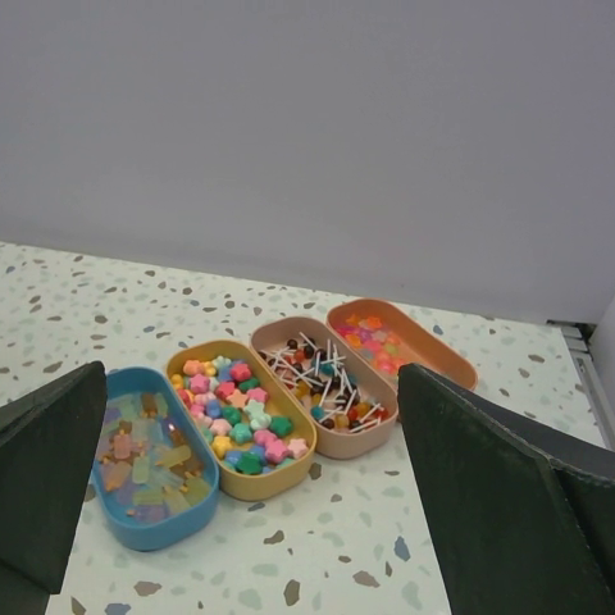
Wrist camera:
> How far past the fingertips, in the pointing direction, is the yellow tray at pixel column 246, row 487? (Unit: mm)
86mm
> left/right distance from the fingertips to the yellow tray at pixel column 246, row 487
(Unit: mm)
Left by 6mm
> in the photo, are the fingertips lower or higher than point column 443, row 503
Higher
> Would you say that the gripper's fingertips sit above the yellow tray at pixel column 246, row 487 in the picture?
Yes
